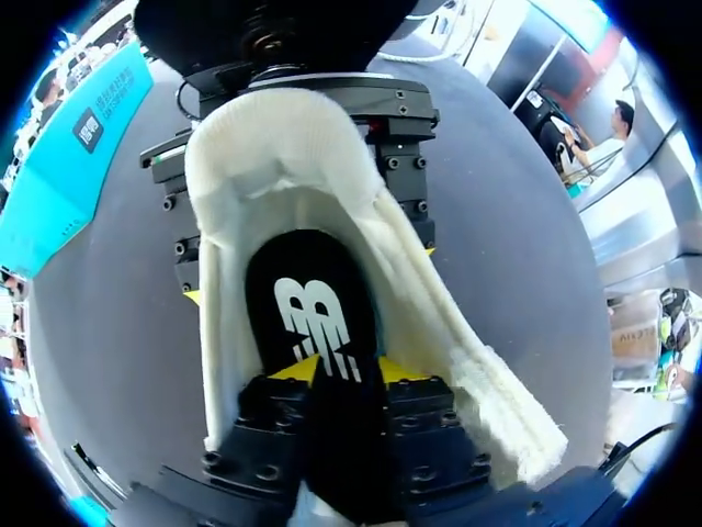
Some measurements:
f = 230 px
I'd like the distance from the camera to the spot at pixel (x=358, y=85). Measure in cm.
around 6.6 centimeters
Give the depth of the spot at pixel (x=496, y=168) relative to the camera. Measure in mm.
around 205 millimeters
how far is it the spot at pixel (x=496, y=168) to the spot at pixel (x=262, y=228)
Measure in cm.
around 25.4 centimeters
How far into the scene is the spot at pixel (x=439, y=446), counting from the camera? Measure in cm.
around 4.7 centimeters
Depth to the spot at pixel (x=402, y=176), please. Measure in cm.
around 9.3 centimeters
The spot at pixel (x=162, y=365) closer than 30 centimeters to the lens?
yes
